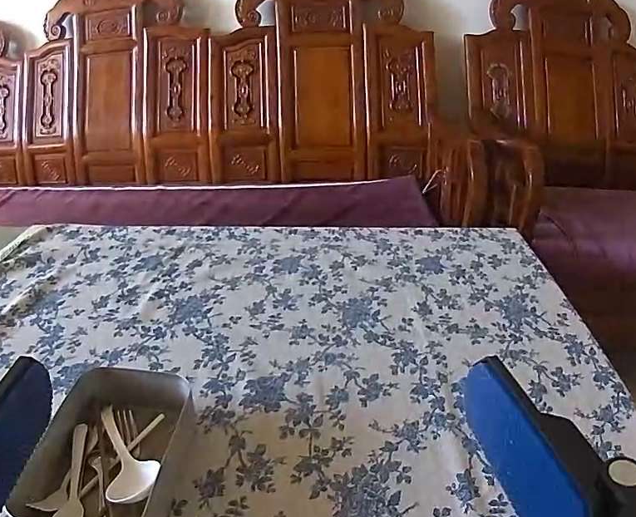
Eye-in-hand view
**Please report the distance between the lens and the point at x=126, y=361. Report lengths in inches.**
Somewhere near 23.2 in.

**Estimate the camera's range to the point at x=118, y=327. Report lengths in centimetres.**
Estimated at 64.6 cm.

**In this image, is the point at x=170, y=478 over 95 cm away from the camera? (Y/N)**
N

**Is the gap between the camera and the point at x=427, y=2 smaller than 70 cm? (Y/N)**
N

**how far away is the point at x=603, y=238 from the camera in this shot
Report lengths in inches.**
43.2 in.

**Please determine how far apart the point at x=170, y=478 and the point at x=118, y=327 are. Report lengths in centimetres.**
Estimated: 29.7 cm.

